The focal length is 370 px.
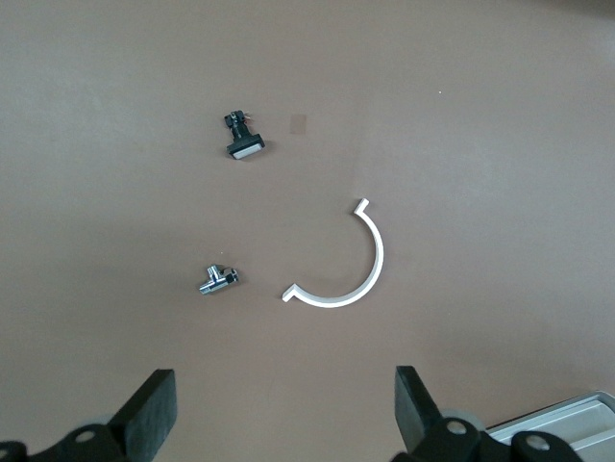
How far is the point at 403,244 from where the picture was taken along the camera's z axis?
56.9cm

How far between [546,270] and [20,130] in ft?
2.691

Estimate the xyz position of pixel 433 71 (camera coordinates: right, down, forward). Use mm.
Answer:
(180, -238, 540)

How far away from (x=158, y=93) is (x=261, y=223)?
0.788 ft

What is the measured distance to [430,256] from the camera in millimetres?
572

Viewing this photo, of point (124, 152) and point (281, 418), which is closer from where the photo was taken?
point (124, 152)

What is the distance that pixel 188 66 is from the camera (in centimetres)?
53.3

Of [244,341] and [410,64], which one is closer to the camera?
[410,64]

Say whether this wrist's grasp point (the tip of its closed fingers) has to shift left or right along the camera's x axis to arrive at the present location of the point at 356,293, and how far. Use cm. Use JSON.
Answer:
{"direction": "right", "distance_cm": 8.1}

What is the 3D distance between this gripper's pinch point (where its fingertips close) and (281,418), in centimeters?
49.5

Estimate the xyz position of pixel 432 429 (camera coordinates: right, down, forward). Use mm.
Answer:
(36, 57, 108)

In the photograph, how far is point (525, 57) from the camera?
539 mm

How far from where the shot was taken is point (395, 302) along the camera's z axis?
58.0 centimetres

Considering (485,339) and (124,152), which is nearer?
(124,152)

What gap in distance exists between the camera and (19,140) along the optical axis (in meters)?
0.541

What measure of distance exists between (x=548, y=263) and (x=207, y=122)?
0.563 meters

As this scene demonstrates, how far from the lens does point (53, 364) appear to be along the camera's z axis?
1.906 ft

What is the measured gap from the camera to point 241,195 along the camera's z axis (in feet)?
1.826

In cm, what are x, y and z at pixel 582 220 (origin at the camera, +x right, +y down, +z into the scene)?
(42.0, -2.2, 56.9)

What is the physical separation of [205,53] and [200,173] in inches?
6.75

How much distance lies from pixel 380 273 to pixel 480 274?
15.8 centimetres

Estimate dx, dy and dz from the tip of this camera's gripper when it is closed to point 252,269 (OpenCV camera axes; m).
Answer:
(-0.079, -0.011, 0.405)

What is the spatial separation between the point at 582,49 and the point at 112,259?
2.502 ft

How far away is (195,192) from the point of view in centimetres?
55.5

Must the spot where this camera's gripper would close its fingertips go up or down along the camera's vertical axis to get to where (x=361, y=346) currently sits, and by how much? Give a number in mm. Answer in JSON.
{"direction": "down", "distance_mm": 113}
